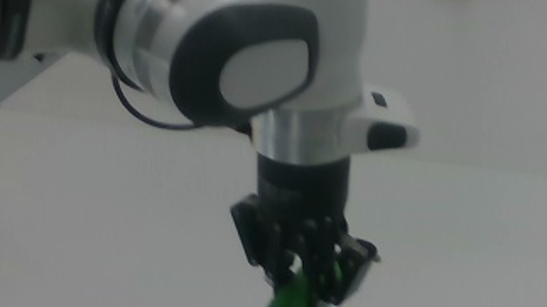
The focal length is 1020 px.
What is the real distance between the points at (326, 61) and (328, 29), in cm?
2.5
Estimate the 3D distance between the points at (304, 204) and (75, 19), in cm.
21.9
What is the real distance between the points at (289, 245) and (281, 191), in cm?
7.5
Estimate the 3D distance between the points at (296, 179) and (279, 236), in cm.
7.8
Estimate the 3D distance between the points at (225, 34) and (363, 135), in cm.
16.3
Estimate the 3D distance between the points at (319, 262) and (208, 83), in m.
0.248
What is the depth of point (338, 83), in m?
0.741
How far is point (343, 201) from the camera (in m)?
0.814
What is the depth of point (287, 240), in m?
0.849
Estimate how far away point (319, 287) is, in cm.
85.1
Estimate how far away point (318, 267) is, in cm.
85.0
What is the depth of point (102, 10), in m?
0.704
